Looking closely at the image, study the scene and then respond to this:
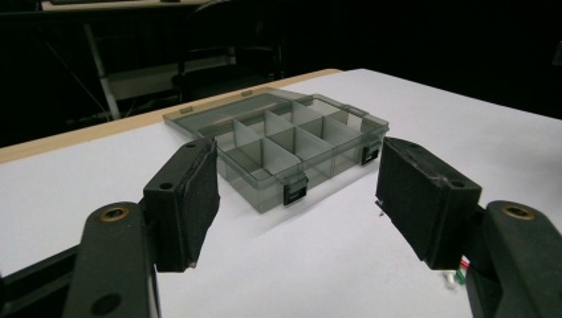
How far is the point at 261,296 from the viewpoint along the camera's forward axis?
0.207 m

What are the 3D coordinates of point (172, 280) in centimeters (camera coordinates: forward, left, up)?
(21.6, 8.2, -9.1)

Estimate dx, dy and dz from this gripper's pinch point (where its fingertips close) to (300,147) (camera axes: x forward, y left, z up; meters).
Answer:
(0.238, -0.013, 0.016)

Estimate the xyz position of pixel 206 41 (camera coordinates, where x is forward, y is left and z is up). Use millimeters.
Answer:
(1120, 293, 459)

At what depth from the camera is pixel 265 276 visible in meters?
0.221

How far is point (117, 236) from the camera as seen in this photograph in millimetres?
62

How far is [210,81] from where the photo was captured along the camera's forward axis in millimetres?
1234

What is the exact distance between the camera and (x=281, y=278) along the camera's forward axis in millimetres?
219

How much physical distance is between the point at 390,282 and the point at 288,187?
11.5 cm

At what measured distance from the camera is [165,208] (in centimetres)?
7.1

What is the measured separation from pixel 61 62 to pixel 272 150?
4.992 ft

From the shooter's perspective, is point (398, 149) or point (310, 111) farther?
point (310, 111)

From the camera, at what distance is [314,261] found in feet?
0.763

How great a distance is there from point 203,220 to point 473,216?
7.6 centimetres

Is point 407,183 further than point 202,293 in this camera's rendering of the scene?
No

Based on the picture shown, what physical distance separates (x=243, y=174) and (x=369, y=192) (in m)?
0.135

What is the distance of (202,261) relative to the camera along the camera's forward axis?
23.2 cm

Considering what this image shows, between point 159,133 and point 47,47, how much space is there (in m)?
1.372

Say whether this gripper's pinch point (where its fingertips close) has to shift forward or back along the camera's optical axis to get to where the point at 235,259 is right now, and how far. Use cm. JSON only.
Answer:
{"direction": "forward", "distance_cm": 12.2}

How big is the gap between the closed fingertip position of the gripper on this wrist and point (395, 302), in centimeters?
15.3

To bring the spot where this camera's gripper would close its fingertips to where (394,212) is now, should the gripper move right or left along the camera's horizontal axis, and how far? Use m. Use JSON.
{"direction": "right", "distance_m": 0.028}

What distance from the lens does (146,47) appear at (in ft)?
4.885

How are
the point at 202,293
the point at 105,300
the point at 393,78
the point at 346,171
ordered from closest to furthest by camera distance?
the point at 105,300, the point at 202,293, the point at 346,171, the point at 393,78

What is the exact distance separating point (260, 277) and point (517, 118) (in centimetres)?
49.2

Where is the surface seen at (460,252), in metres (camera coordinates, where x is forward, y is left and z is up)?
(0.077, -0.049, -0.025)

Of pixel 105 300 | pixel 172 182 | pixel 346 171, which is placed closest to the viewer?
pixel 105 300
